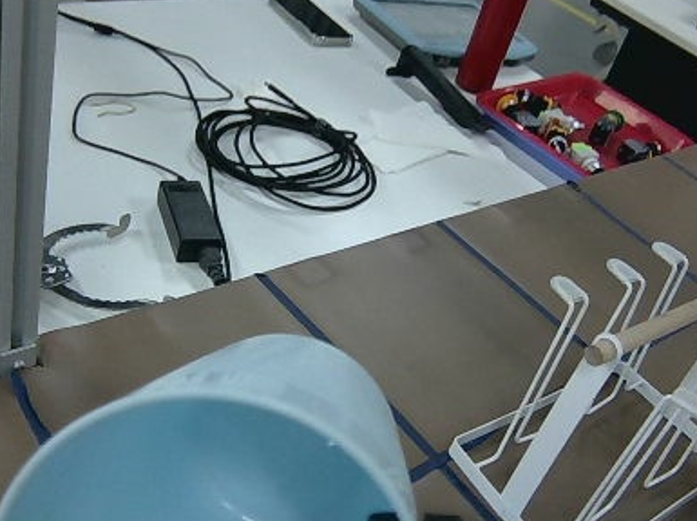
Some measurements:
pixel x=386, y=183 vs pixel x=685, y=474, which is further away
Pixel x=386, y=183.

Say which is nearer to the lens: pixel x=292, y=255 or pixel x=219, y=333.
Pixel x=219, y=333.

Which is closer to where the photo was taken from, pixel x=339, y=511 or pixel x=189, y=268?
Pixel x=339, y=511.

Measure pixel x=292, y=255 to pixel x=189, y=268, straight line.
12.0 cm.

